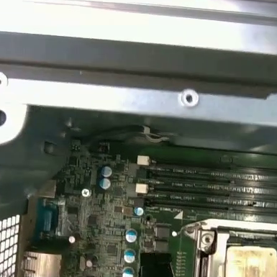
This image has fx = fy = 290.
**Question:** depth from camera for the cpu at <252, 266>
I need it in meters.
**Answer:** Depth: 0.205m.

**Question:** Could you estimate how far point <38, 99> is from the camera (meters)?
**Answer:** The camera is 0.075m from point <38, 99>.

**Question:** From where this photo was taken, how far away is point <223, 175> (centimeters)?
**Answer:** Depth: 21.9cm.

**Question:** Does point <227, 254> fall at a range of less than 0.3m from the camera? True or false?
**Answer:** true

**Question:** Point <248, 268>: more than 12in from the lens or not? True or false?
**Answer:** false

